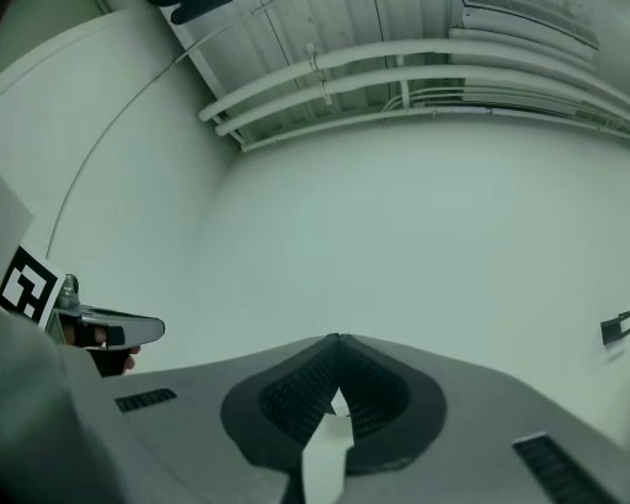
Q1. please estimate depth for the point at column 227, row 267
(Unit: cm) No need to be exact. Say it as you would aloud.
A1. One hundred three centimetres.

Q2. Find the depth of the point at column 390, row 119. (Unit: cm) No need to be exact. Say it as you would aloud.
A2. One hundred fourteen centimetres.

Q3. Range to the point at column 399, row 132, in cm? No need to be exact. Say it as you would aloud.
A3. One hundred four centimetres.

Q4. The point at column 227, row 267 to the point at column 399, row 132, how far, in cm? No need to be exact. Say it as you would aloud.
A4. One hundred forty centimetres.

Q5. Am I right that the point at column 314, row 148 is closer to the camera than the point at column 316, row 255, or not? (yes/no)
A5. No.

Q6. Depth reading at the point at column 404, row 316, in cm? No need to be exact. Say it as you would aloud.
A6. Sixty centimetres.

